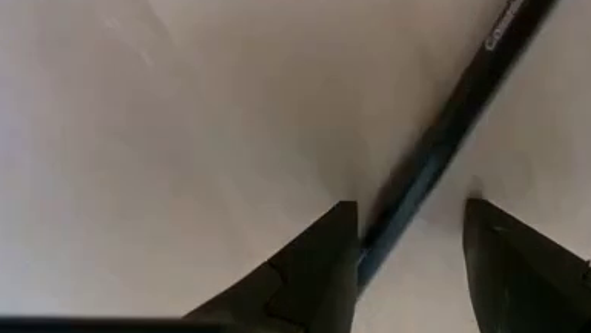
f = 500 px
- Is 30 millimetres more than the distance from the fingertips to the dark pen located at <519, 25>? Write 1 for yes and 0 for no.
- 0
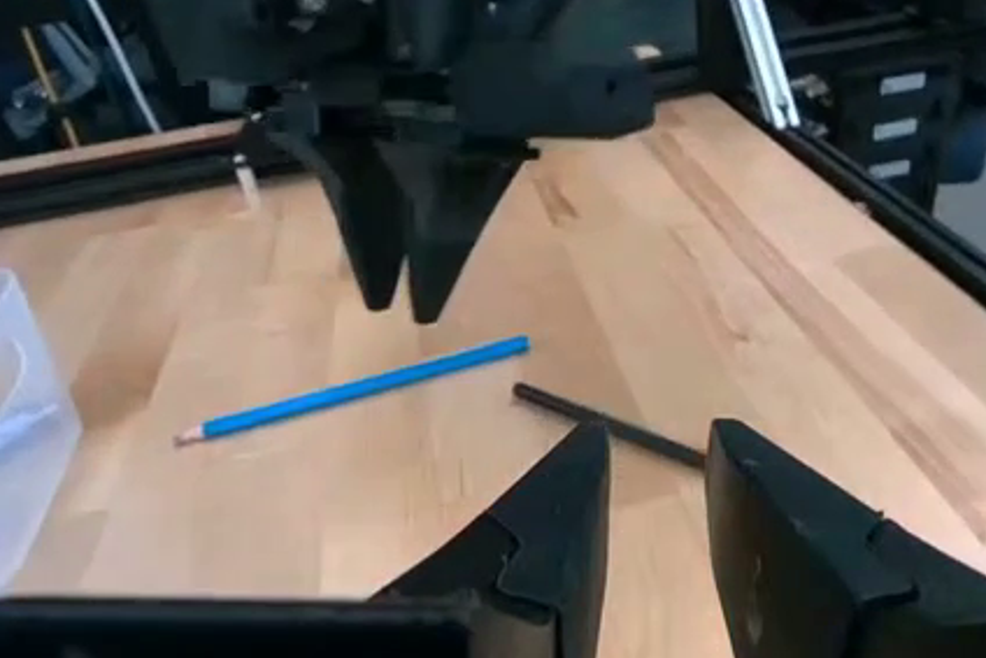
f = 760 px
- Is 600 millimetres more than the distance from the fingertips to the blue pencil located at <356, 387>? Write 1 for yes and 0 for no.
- 1
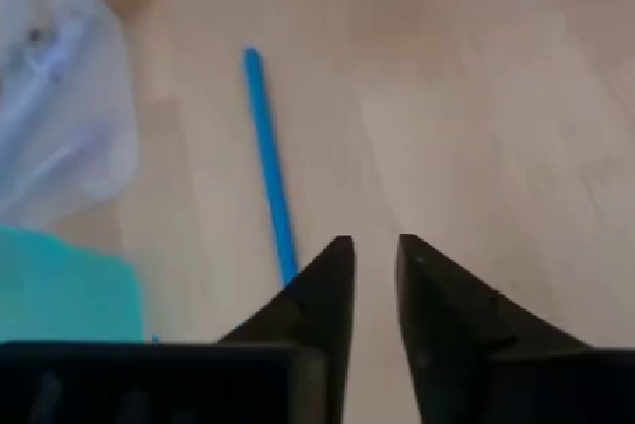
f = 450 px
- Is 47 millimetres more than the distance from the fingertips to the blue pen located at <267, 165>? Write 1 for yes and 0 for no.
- 0
